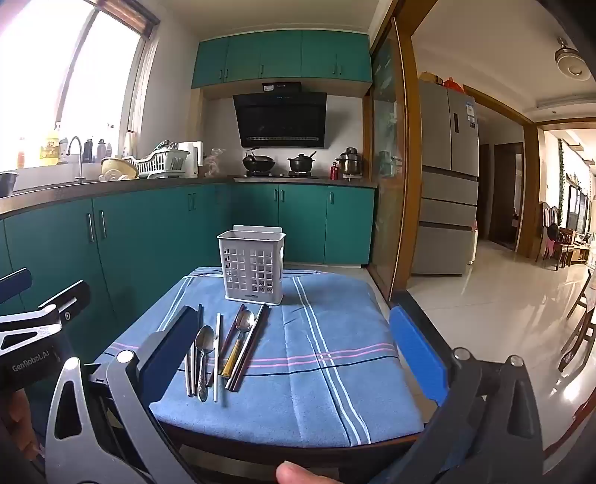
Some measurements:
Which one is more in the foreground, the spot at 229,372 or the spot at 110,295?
the spot at 229,372
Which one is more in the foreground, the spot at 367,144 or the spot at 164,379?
the spot at 164,379
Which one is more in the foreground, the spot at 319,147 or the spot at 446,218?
the spot at 446,218
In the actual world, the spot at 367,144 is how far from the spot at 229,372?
8.1 ft
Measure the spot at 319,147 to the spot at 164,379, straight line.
8.3 ft
